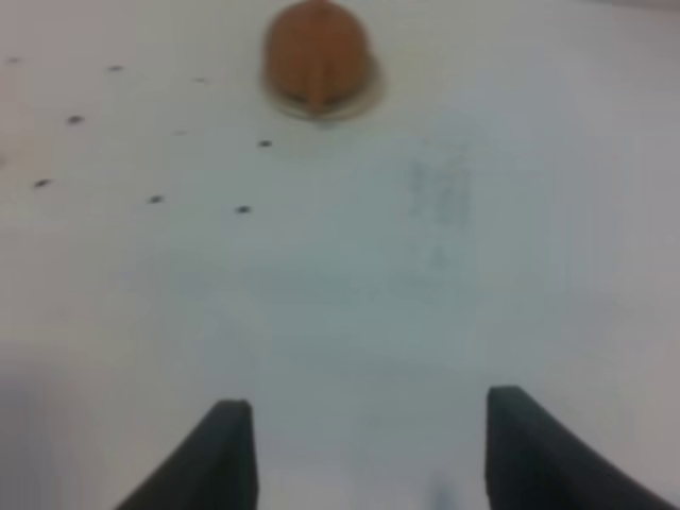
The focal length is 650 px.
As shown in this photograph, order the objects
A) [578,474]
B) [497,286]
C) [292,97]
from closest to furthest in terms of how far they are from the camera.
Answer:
[578,474] → [497,286] → [292,97]

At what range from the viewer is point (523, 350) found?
1.293 feet

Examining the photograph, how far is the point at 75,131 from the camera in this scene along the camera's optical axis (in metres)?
0.500

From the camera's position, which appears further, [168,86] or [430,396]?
[168,86]

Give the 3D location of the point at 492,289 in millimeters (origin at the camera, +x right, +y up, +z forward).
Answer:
(97, -21, 421)

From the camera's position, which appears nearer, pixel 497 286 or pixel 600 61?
pixel 497 286

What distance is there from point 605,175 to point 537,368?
0.583 ft

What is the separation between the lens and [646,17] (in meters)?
0.605

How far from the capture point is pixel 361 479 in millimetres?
345

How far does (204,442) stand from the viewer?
0.322ft

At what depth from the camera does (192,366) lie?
0.383 m

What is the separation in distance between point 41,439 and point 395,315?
0.213 meters

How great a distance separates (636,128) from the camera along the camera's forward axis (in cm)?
51.6

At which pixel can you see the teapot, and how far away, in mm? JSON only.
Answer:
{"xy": [317, 48], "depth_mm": 502}

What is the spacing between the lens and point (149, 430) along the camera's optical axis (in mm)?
358

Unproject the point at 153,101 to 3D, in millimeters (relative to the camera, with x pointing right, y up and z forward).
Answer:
(-151, 124, 522)

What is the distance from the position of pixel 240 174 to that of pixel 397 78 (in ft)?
0.543

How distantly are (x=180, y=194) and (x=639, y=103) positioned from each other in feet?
1.226
